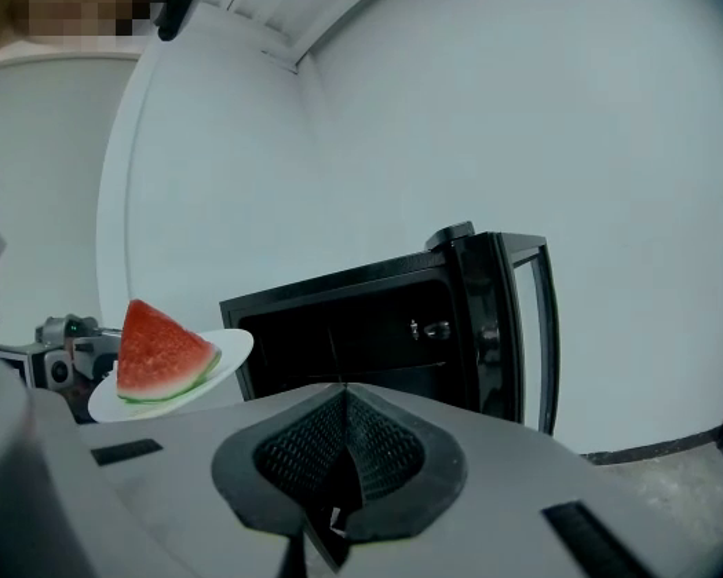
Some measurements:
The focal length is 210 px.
### I need to know: is the wedge @ (161, 351) nearer the camera than the point at (499, 365) is? True or false?
True.

### How far back from the lens is the point at (485, 271)? A rough figure will do.
7 inches.

### Need depth of the point at (175, 373) from the camera. A rough figure will do.
4 inches.

### Depth of the point at (422, 205) from the viewer? A rough figure will do.
33 inches.

